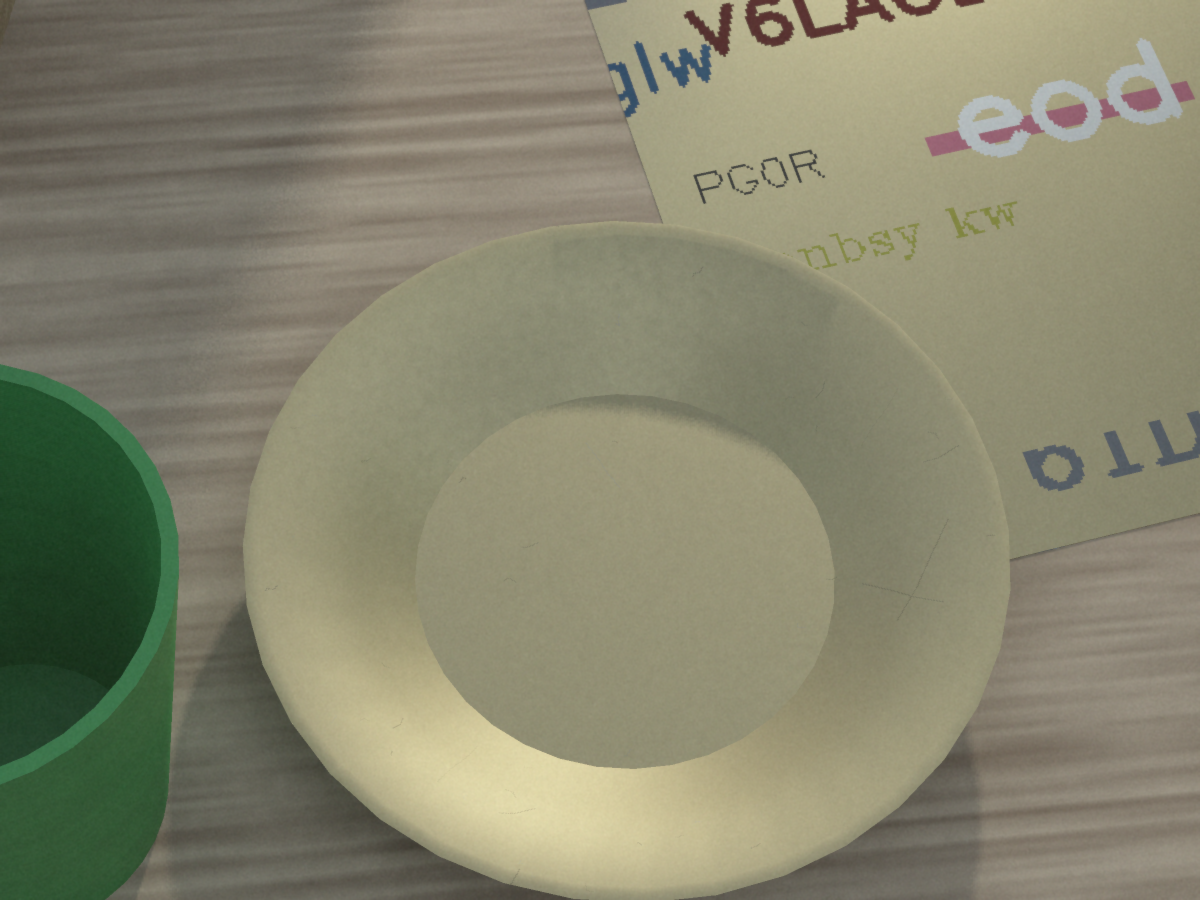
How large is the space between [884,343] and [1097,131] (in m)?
0.092

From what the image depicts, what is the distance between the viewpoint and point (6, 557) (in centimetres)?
52.2

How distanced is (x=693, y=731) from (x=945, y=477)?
0.075 meters

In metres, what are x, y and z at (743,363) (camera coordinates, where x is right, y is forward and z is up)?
(0.031, 0.585, 0.019)

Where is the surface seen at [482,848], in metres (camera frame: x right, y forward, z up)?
(-0.022, 0.519, -0.076)

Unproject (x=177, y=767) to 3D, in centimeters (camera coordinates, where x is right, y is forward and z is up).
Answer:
(-8.5, 54.6, -6.4)

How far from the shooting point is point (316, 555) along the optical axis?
554 millimetres

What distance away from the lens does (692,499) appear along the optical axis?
57.5 centimetres

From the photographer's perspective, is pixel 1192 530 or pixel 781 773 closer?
pixel 781 773

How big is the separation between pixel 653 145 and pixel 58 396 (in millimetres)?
193

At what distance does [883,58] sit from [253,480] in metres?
0.188

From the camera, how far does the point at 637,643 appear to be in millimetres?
558

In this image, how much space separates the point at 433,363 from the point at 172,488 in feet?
0.201

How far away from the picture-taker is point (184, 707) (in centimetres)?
55.3

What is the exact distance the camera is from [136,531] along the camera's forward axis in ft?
1.596

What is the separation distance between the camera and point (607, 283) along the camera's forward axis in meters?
0.588

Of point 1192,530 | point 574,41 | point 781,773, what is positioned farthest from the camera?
point 574,41

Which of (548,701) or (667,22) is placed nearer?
(548,701)

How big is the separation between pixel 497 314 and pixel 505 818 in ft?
0.379

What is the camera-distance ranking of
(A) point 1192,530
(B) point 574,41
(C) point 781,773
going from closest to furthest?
(C) point 781,773
(A) point 1192,530
(B) point 574,41

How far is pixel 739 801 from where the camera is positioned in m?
0.533

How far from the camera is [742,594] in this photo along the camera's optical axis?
564 mm
